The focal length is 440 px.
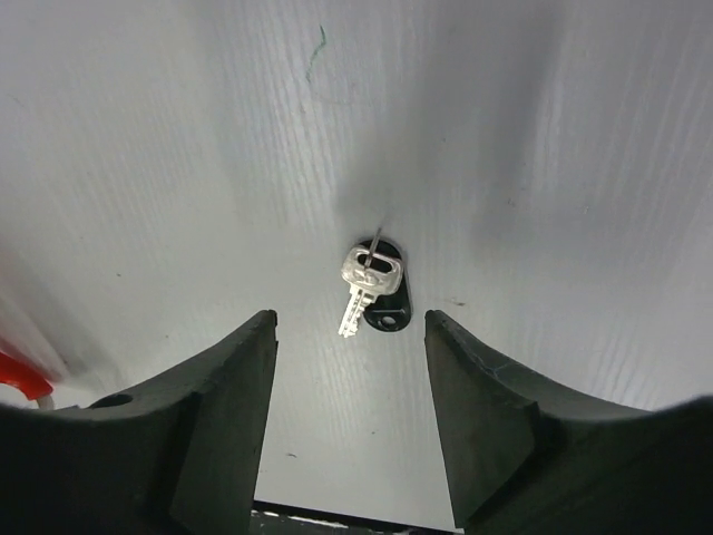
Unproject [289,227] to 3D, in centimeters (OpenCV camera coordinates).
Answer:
(-2.8, -1.7, 18.0)

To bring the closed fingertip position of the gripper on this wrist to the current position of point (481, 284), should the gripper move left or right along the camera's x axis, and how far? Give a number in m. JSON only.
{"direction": "right", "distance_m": 0.053}

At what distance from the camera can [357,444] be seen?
26.2 centimetres

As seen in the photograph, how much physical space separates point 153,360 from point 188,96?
0.533 feet

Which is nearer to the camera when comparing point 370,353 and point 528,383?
point 528,383

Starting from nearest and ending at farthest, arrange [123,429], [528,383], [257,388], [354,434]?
[123,429] → [528,383] → [257,388] → [354,434]

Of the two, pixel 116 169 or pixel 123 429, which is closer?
pixel 123 429

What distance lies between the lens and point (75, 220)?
0.201m

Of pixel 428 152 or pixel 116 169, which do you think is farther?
pixel 116 169

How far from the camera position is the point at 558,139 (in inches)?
5.49

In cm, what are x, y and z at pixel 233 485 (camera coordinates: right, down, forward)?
(-2.7, 4.8, 9.6)

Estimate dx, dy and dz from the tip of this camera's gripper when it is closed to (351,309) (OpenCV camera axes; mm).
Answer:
(0, 1, 48)

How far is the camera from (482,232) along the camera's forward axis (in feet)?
0.538

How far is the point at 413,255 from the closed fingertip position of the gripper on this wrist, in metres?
0.043

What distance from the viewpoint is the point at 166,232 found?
0.639 feet

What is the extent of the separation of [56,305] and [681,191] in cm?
29.7

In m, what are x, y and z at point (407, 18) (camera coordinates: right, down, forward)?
(0.015, -0.074, 0.128)

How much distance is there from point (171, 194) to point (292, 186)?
5.5cm

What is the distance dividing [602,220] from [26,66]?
0.218 m

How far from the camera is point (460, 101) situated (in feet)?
0.456

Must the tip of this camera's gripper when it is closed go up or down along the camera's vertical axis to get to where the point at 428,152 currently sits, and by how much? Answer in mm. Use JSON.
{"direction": "up", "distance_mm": 57}

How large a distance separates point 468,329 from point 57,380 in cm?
27.1

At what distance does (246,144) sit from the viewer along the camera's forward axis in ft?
0.531

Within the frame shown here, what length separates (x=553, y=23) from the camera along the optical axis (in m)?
0.122

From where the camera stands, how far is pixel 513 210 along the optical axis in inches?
6.16

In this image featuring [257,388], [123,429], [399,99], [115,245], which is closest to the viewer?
[123,429]
